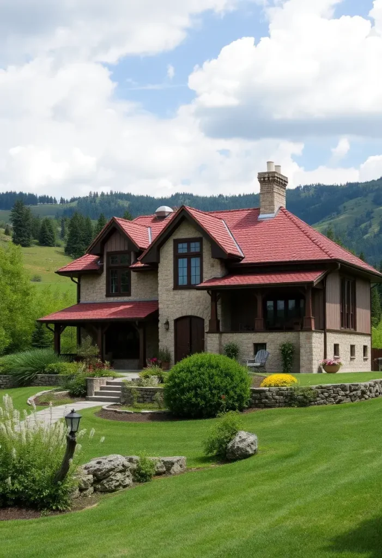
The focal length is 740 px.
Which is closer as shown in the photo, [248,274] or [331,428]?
[331,428]

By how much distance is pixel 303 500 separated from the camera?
1094 centimetres

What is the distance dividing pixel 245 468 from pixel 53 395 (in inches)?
592

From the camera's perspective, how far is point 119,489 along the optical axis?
44.8 ft

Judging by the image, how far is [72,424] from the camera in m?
12.1

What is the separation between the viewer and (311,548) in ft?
29.6

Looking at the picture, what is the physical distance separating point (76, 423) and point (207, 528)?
2.94 metres

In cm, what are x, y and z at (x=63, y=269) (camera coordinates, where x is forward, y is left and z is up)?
(3747, 644, 48)

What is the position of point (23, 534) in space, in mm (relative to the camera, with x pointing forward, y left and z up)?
(11328, 2555, -3899)

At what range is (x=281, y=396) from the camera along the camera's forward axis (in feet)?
71.0

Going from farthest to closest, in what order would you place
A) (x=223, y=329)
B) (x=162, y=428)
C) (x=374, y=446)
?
(x=223, y=329)
(x=162, y=428)
(x=374, y=446)

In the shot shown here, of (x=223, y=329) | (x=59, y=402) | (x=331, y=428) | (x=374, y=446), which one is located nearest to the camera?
(x=374, y=446)

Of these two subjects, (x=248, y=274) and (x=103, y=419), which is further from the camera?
(x=248, y=274)

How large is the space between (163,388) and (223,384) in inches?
105

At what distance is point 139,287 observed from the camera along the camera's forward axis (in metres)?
36.1

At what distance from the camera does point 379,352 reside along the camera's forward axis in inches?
1592

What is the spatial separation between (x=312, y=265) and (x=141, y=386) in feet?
30.9

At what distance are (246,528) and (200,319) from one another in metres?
22.5

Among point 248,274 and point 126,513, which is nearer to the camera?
point 126,513

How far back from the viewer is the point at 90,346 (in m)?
32.8

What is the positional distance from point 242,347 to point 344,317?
5.91 metres

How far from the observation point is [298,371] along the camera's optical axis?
94.7 ft

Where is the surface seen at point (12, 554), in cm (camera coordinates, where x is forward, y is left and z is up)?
(1030, 248, -383)
